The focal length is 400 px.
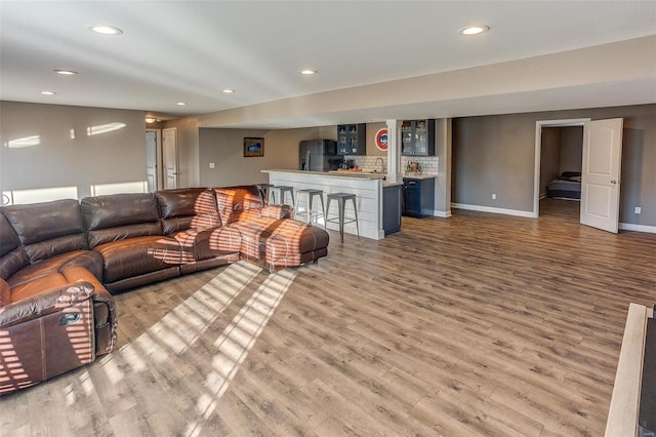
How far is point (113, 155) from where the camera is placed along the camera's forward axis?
26.3ft

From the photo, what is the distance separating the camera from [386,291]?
4.09 m

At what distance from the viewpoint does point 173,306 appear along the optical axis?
3746 mm

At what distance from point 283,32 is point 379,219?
384 cm

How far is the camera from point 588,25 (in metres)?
3.03

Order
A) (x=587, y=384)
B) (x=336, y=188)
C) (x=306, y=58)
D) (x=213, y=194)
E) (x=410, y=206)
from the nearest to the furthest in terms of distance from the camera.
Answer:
(x=587, y=384) < (x=306, y=58) < (x=213, y=194) < (x=336, y=188) < (x=410, y=206)

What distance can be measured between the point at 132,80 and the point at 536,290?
5176mm

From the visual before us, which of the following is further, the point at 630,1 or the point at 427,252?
the point at 427,252

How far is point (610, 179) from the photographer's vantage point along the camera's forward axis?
264 inches

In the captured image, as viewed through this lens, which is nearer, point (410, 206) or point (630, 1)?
point (630, 1)

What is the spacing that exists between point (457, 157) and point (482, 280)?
5557mm

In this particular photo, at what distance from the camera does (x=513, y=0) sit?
2.53 metres

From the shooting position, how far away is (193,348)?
2963mm

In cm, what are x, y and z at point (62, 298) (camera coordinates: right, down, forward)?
(-168, 50, 253)

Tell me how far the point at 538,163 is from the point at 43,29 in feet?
27.0

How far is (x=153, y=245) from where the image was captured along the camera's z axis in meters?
4.23

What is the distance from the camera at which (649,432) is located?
1.03 m

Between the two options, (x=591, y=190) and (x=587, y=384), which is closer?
(x=587, y=384)

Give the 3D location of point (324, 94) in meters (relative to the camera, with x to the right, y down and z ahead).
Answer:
(-0.05, -1.85, 5.98)

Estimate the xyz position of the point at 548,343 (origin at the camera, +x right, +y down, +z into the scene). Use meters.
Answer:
(1.65, 0.93, 2.98)

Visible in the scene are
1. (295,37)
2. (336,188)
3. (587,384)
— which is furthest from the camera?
(336,188)

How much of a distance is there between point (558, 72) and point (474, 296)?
231 centimetres

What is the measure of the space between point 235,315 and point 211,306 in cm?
34
